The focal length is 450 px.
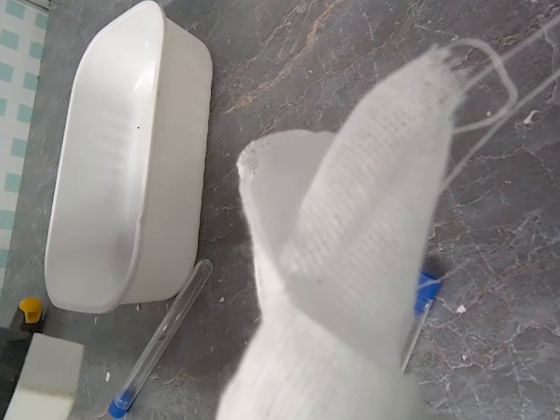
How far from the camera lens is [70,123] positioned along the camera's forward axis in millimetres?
454

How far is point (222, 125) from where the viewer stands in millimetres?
389

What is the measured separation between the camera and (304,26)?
0.338 m

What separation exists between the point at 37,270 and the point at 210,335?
368mm

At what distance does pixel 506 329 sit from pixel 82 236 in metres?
0.387

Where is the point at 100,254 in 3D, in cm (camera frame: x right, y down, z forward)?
(-18.1, 4.0, 46.1)

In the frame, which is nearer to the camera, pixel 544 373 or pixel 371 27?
pixel 544 373

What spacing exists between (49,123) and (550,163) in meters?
0.675

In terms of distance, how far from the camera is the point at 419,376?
242 mm

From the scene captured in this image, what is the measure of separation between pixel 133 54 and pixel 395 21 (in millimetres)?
286

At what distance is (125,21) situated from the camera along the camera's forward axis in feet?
1.345

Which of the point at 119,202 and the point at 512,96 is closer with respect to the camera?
the point at 512,96

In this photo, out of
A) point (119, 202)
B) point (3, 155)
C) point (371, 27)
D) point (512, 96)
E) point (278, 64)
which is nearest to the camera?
point (512, 96)

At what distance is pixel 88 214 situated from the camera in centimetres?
46.0

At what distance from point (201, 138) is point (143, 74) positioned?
14.2 centimetres

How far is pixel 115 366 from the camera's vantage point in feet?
1.462

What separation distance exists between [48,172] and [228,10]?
15.30 inches

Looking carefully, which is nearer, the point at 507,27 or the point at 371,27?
the point at 507,27

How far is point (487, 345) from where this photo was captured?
0.222 metres

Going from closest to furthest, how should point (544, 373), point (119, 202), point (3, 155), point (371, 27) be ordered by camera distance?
point (544, 373) → point (371, 27) → point (119, 202) → point (3, 155)

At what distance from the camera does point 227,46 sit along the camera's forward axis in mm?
403

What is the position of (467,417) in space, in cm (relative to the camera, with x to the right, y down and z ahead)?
(9.0, 9.2, 22.4)

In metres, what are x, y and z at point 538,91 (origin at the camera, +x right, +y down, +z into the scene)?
(0.129, -0.056, 0.220)
